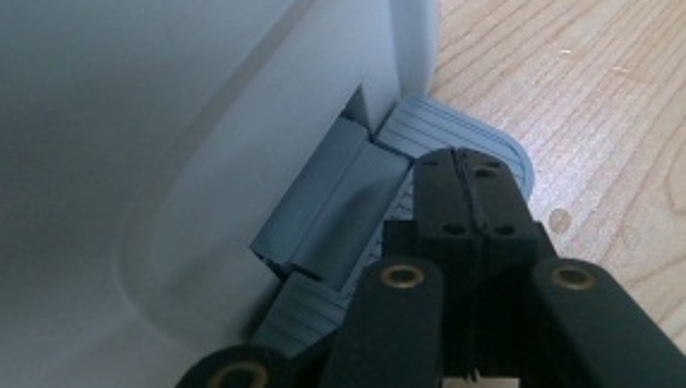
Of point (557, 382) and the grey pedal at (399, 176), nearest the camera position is point (557, 382).
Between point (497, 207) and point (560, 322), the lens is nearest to point (560, 322).
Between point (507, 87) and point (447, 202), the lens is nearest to point (447, 202).
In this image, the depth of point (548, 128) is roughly 131 mm.
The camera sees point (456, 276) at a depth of 76 mm.
